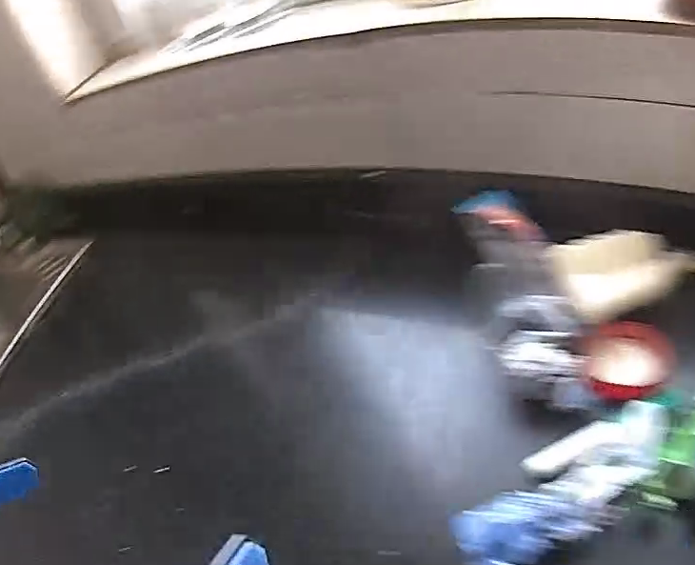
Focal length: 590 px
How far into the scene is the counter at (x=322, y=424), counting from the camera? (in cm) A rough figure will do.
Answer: 38 centimetres.
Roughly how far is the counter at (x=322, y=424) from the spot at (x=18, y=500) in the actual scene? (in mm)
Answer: 314 millimetres.
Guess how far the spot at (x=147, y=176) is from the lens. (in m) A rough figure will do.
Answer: 0.68 metres.
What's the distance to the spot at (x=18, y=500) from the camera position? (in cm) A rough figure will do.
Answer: 45 centimetres.
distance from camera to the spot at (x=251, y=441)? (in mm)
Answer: 394 millimetres.
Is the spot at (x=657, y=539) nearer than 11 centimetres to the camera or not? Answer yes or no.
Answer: No.
